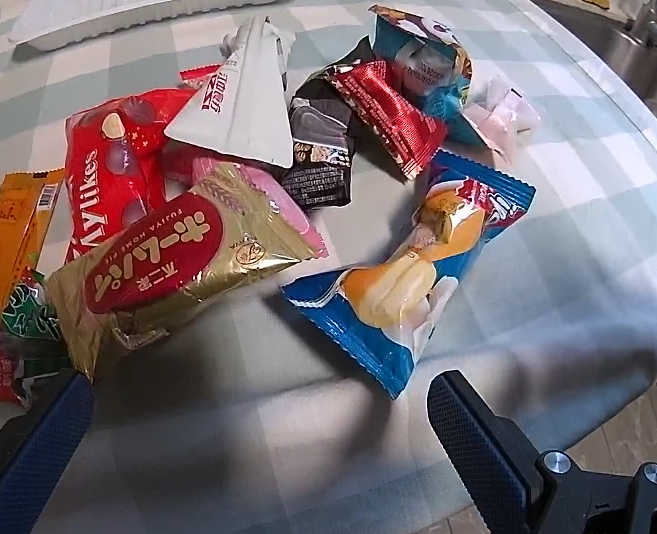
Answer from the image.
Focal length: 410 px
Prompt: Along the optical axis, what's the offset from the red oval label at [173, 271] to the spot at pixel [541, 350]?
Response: approx. 62 mm

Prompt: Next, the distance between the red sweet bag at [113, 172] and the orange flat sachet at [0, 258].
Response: approx. 89 mm

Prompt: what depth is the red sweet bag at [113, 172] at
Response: approx. 145 mm

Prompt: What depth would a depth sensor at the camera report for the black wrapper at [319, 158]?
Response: approx. 173 mm

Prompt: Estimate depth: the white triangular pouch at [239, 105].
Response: approx. 174 mm

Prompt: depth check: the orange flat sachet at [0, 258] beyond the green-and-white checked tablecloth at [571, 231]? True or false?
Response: false

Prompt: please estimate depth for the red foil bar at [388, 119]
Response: approx. 206 mm

